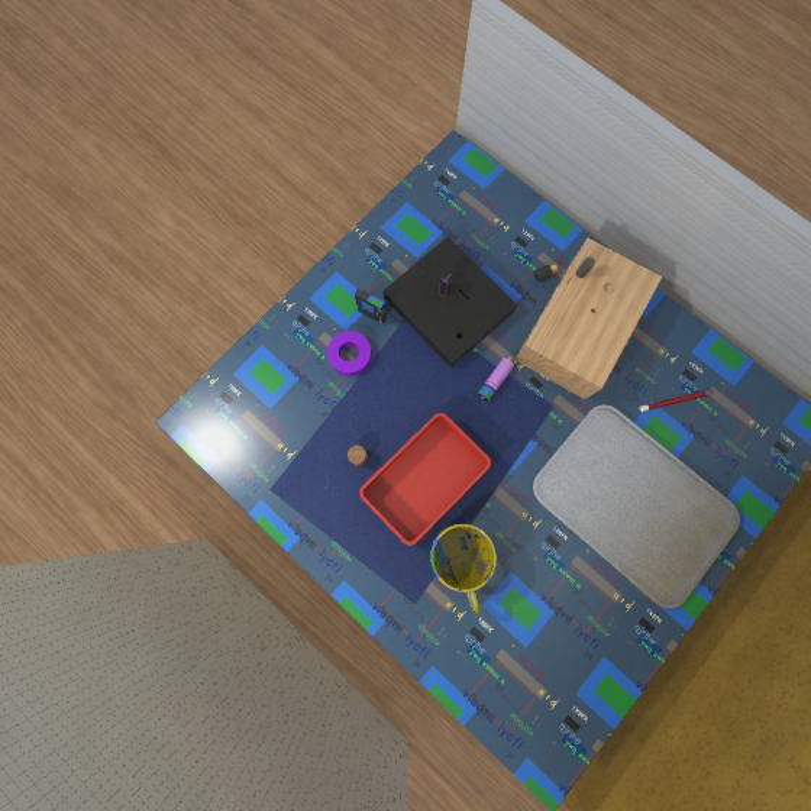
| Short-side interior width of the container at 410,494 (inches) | 3.9 in |
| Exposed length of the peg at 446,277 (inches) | 1.8 in |
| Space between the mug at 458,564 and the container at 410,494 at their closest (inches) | 0.5 in |
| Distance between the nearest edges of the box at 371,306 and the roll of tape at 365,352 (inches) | 1.4 in |
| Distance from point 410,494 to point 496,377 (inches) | 8.6 in |
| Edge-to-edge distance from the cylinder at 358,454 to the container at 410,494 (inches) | 1.0 in |
